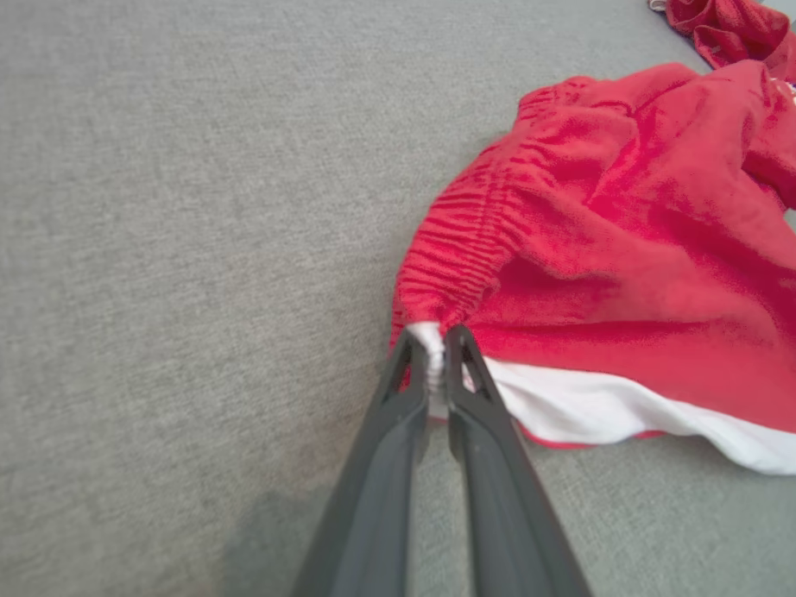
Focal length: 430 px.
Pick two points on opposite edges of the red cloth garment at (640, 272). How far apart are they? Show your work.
Actual size ~ 14.3 cm
Edge pixels: (634, 74), (645, 430)
Size in pixels = sqrt((645 - 634)**2 + (430 - 74)**2) = 356 px
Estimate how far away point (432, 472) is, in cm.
12.4
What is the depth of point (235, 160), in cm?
14.8
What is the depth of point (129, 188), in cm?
13.1
